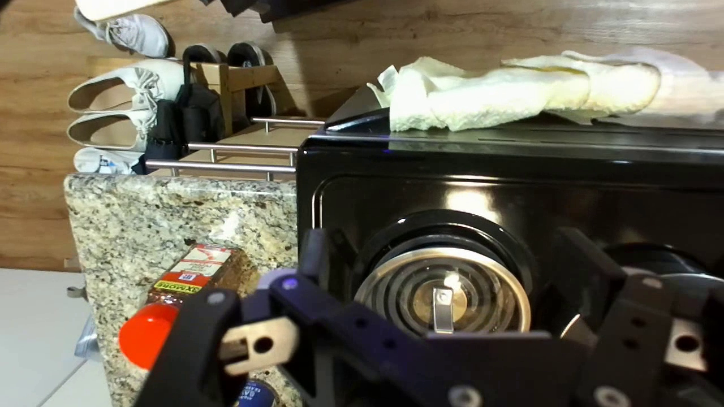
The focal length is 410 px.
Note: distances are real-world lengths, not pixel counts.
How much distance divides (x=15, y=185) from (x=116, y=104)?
0.932 meters

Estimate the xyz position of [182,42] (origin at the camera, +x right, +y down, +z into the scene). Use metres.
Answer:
(-0.539, -0.483, 1.231)

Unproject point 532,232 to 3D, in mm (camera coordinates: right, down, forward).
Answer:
(162, 27, 402)

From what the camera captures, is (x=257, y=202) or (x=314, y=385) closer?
(x=314, y=385)

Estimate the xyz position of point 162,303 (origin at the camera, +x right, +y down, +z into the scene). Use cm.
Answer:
(-17.9, 8.8, 36.8)

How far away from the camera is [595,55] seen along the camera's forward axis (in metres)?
1.177

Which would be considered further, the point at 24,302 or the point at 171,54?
the point at 24,302

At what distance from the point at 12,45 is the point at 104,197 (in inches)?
47.65

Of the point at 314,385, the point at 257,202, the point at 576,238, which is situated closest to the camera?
the point at 314,385

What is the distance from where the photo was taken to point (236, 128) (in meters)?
0.956

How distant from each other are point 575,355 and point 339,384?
54 millimetres

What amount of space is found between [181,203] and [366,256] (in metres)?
0.222

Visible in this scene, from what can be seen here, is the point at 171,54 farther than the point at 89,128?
Yes

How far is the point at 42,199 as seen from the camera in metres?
1.435

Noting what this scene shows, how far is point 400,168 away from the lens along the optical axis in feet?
1.242

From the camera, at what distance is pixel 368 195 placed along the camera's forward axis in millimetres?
392

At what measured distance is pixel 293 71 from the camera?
1.256 m

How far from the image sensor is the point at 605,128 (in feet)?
1.474

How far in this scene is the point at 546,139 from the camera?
0.415 metres

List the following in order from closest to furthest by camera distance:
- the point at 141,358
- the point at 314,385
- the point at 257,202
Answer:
the point at 314,385 < the point at 141,358 < the point at 257,202

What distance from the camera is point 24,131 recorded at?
4.445ft

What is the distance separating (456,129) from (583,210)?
14.7 cm

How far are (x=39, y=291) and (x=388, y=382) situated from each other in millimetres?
1730
